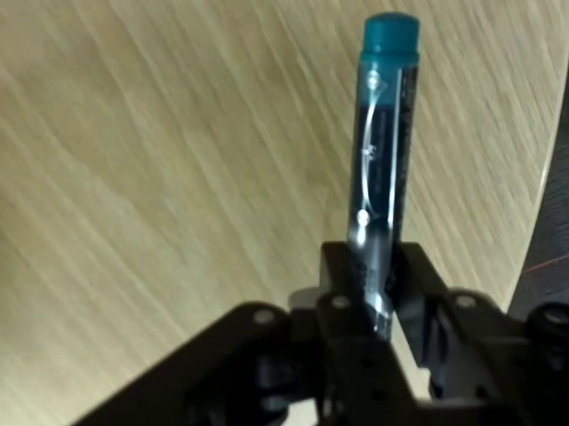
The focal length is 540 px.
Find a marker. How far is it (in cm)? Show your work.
Pixel: (387, 74)
Endpoints: (352, 172), (405, 177)
Size in the image = sqrt((405 - 352)**2 + (177 - 172)**2) = 53 px
Physical size ~ 1.4 cm
Distance from the camera = focal length * physical size / size in the image = 540 * 1.4 / 53 = 14.3 cm
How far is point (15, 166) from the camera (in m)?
0.189
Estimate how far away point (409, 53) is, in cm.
13.4
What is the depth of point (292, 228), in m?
0.195
